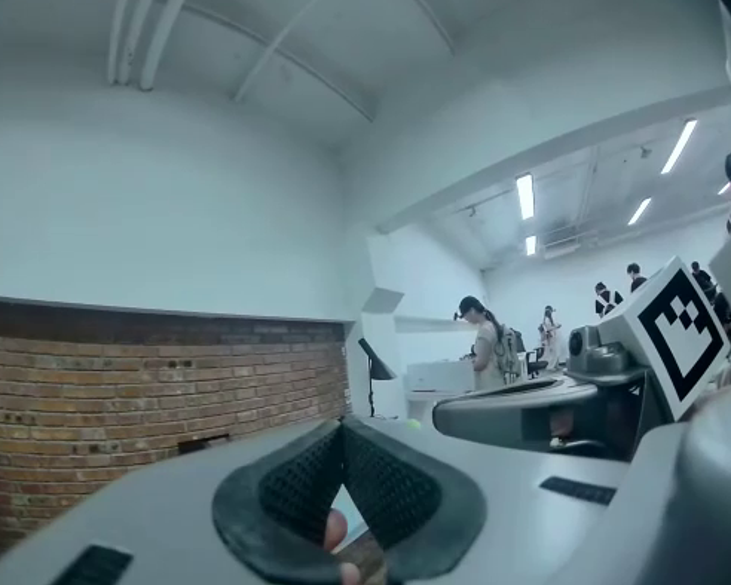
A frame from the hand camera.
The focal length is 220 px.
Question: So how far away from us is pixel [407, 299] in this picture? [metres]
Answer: 2.32 m

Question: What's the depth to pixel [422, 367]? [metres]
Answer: 1.91 m

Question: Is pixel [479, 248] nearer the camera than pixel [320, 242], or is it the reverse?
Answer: pixel [320, 242]

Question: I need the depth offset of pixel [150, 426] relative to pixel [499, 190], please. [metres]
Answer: -2.24 m

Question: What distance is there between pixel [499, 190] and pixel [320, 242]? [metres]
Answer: 2.78 m

